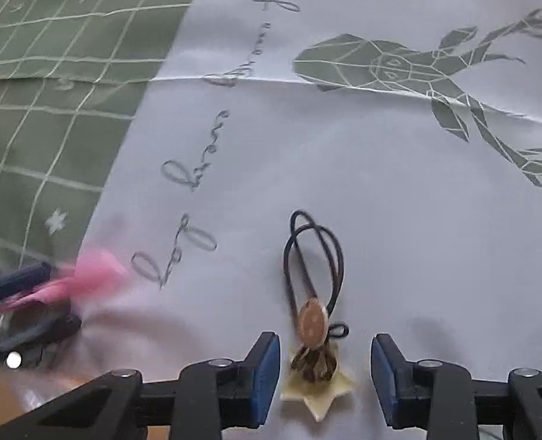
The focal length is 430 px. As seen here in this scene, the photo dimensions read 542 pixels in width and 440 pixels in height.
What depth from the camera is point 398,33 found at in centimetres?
22.8

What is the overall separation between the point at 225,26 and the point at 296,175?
12.5cm

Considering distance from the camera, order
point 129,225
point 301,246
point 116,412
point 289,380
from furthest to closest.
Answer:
point 129,225
point 301,246
point 289,380
point 116,412

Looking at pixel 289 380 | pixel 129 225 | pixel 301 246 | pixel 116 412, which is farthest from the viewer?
pixel 129 225

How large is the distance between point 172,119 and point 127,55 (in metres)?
0.079

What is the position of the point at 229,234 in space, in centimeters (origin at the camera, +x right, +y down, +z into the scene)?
(-2.0, 0.7, 21.1)

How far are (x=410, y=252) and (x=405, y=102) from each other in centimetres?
8.0

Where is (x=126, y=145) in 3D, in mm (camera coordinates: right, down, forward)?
(-87, -44, 250)

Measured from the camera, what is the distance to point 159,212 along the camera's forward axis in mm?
226

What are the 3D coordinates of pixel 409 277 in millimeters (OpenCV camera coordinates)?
(58, 25, 179)

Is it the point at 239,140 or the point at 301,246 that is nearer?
the point at 301,246

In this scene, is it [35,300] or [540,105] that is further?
[35,300]

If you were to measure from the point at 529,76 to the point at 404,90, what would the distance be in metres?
0.070

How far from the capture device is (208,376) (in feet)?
0.288

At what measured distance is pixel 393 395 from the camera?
0.091m

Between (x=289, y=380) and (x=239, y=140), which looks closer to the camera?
(x=289, y=380)

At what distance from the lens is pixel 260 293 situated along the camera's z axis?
0.196 metres

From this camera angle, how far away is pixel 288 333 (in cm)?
18.5

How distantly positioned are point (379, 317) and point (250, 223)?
0.075m

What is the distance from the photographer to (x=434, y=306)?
171 millimetres

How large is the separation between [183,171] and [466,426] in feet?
0.644

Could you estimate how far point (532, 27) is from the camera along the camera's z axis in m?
0.204

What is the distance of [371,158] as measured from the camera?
0.672ft
